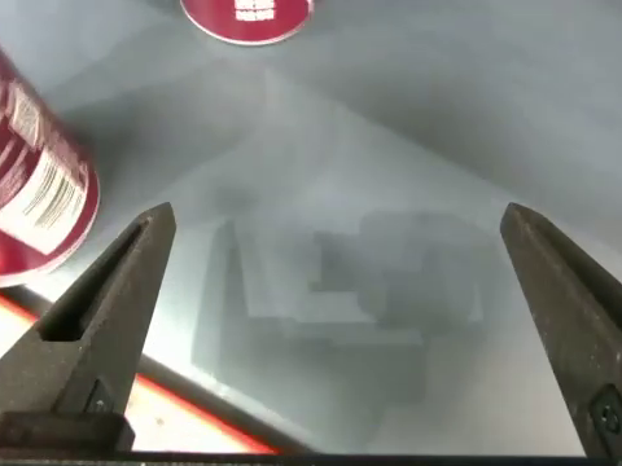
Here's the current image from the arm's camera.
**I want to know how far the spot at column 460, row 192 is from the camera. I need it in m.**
The camera is 0.202 m from the spot at column 460, row 192.

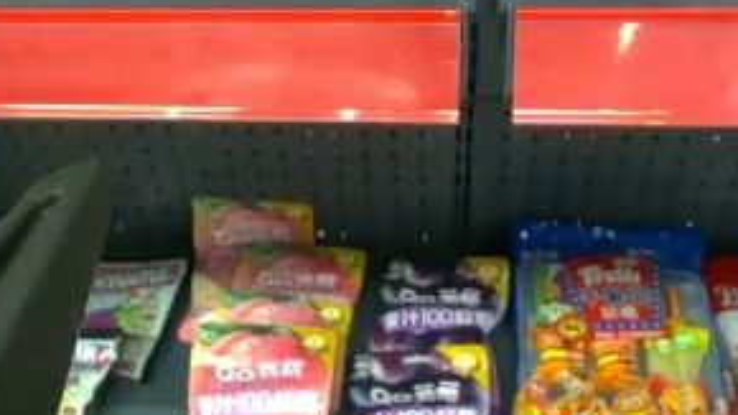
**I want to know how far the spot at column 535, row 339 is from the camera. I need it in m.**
The camera is 0.640 m from the spot at column 535, row 339.

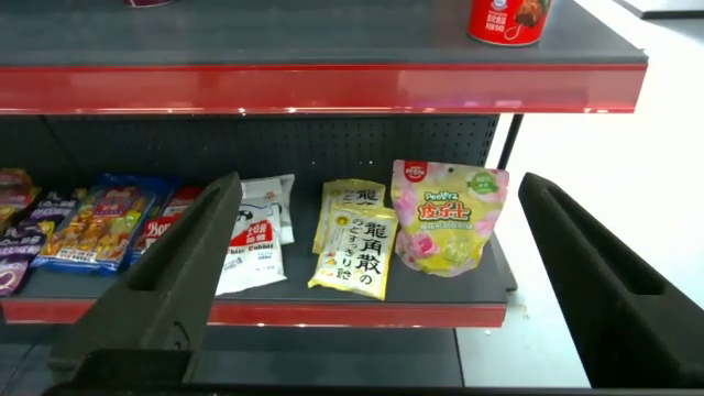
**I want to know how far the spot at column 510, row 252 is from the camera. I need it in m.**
The camera is 1.298 m from the spot at column 510, row 252.

